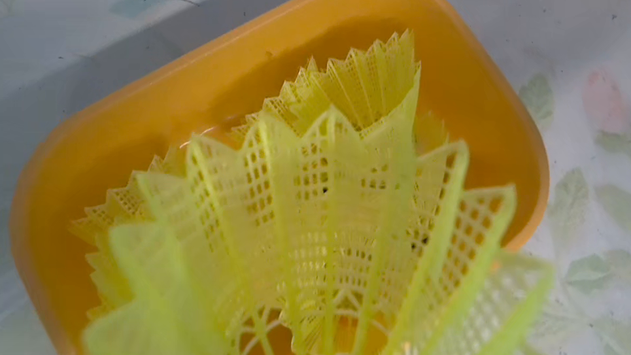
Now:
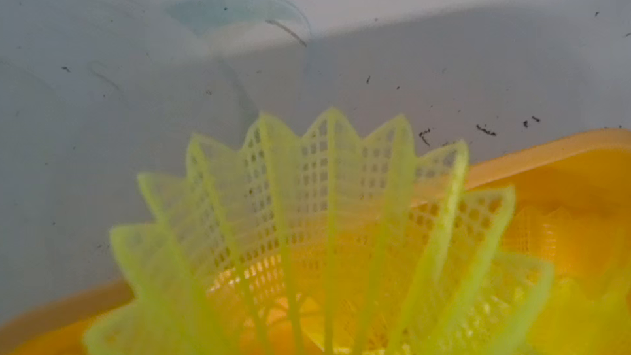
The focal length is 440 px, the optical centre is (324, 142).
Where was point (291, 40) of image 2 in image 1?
[189, 5]
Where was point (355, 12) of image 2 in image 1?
out of view
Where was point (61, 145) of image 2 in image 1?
[68, 98]
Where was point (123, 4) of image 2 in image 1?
[83, 14]
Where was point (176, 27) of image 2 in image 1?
[118, 17]
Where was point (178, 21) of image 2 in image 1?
[118, 14]
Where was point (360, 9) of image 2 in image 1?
out of view
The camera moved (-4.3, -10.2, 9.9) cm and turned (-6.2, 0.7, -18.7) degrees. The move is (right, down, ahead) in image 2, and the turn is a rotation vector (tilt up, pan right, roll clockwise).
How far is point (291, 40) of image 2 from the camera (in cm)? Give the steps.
Match in image 1: (189, 5)
Lens distortion: small, but non-square pixels can throw off triangulation
Estimated depth ≈ 18.1 cm
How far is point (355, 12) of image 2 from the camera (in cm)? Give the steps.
Match in image 1: out of view, so can't triangulate
Estimated depth ≈ 19.0 cm
